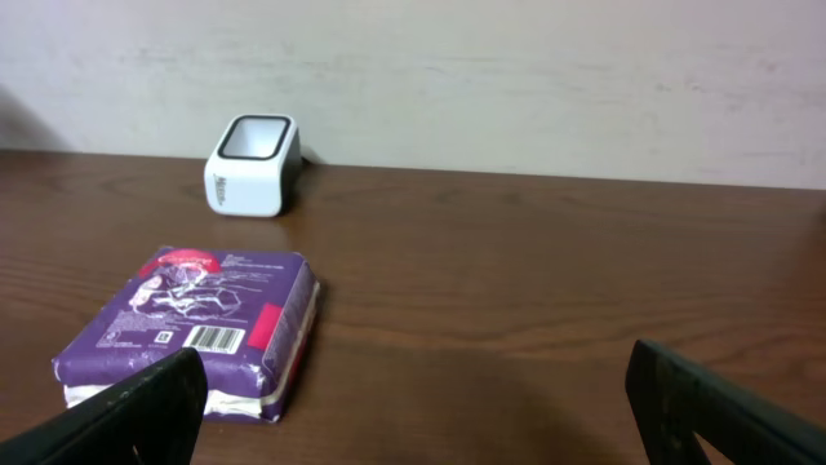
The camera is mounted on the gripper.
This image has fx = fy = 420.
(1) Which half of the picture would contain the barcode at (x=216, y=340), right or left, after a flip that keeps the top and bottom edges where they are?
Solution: right
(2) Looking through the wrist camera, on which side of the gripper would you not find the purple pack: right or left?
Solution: right
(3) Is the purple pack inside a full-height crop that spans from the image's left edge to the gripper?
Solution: yes
